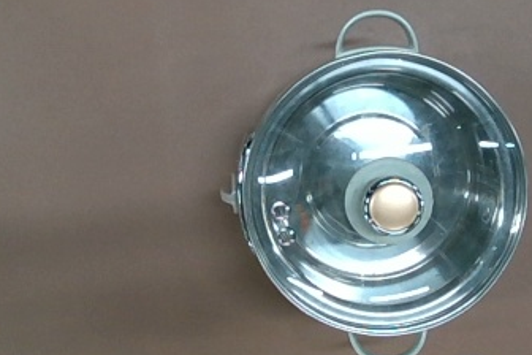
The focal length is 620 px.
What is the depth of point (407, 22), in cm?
63.2
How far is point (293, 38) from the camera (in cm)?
63.3
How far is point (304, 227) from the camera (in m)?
0.604
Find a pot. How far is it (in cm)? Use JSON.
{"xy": [377, 195], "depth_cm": 48.3}
